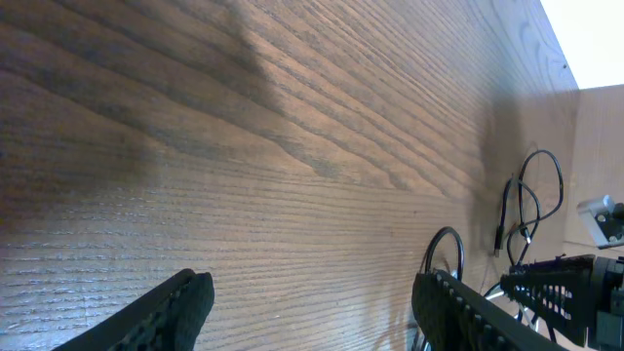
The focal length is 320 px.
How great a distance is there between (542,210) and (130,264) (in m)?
0.73

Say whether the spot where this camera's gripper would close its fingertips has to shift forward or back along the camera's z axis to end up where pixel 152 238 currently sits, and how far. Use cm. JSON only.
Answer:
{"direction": "forward", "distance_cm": 3.7}

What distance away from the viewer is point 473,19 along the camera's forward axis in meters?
0.34

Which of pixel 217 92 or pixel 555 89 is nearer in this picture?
pixel 217 92

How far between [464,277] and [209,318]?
0.32 metres

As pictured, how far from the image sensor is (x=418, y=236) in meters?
0.29

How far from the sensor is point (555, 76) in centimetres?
64.4

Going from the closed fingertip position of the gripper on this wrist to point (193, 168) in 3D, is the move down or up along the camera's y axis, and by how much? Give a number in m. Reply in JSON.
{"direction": "up", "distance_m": 0.037}

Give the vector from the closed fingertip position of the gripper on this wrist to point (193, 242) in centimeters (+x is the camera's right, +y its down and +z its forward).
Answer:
(-5.5, -0.3, 4.9)

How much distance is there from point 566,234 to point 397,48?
0.86m

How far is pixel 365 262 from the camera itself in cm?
23.5

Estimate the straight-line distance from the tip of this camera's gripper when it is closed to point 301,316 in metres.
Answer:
0.11

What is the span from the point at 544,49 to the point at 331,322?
0.63m

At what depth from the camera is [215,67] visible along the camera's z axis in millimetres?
147

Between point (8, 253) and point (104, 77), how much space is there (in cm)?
6.7

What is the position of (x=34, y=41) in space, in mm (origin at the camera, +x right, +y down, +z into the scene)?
(-92, -44, 103)

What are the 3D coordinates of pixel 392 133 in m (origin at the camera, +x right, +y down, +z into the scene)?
(0.061, -0.033, 0.249)

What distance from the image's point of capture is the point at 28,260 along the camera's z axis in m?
0.11

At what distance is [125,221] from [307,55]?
0.13 meters

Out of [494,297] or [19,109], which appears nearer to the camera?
[19,109]

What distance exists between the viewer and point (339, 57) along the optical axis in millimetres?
202

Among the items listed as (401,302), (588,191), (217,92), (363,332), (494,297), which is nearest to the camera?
(217,92)

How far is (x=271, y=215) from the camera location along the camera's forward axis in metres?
0.17

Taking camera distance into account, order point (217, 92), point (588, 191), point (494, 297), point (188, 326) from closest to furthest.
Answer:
point (188, 326)
point (217, 92)
point (494, 297)
point (588, 191)

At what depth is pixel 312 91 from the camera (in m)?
0.19

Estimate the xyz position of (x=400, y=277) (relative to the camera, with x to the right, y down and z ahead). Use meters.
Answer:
(0.073, 0.087, 0.271)

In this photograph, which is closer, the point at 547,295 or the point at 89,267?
the point at 89,267
